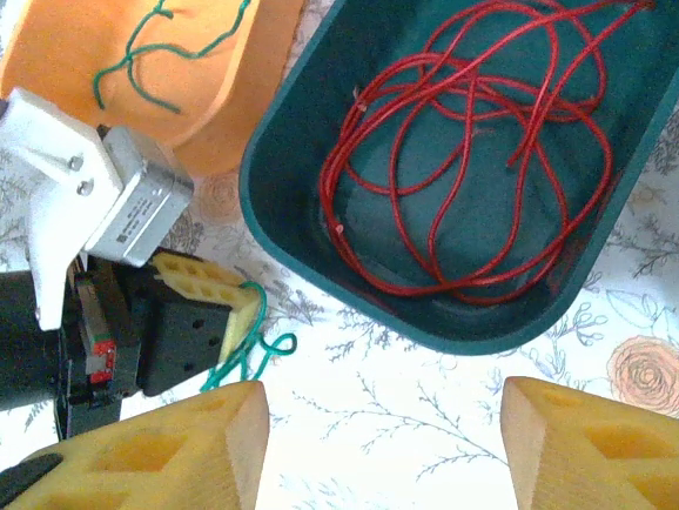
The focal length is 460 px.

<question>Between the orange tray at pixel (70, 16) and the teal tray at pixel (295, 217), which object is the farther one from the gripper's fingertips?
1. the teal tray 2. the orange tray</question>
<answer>2</answer>
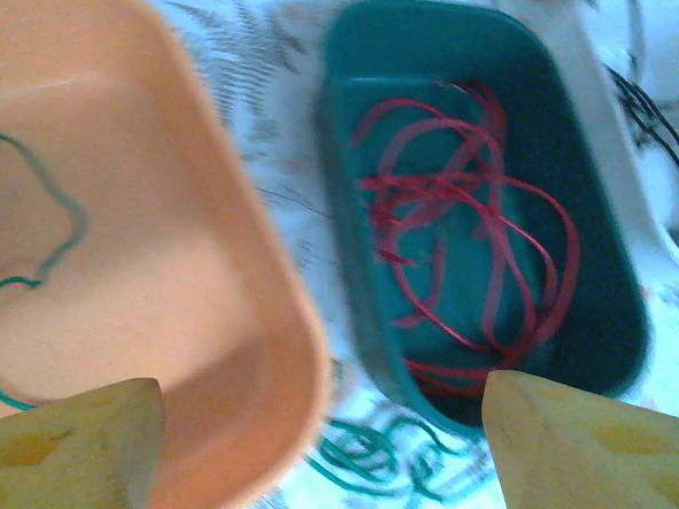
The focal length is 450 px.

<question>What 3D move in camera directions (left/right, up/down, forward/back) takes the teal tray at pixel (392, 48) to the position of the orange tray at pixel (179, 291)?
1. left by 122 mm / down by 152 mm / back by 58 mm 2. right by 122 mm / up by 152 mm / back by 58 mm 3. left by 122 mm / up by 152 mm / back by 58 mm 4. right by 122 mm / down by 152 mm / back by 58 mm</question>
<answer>1</answer>
